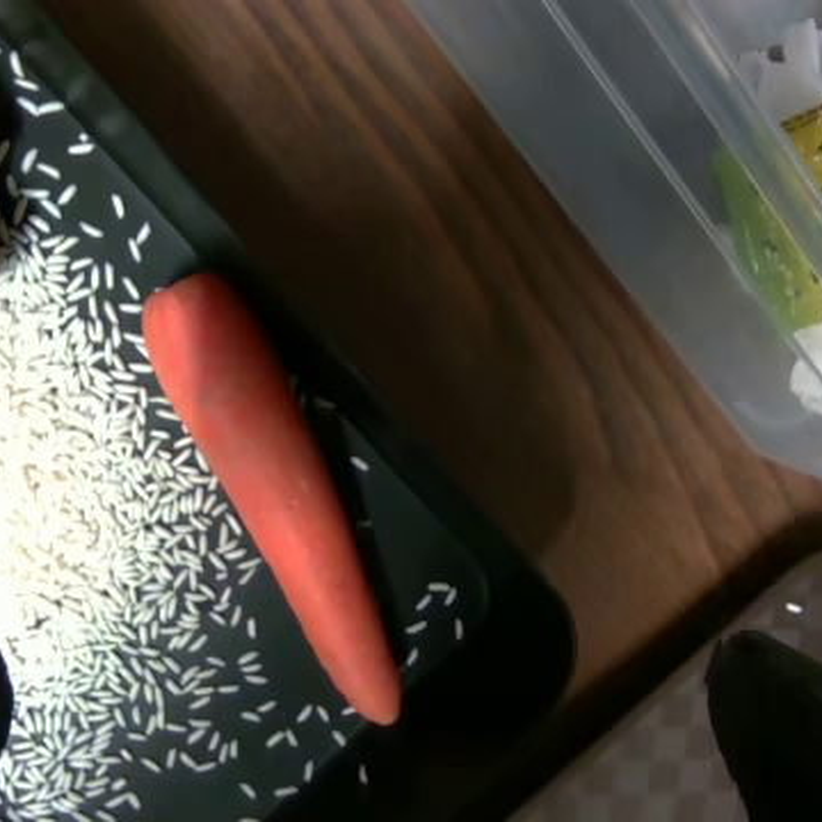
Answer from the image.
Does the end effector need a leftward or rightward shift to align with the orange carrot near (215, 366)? left
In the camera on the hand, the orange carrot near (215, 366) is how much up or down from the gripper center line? 0.2 cm up
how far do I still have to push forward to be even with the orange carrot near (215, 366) 9.7 cm
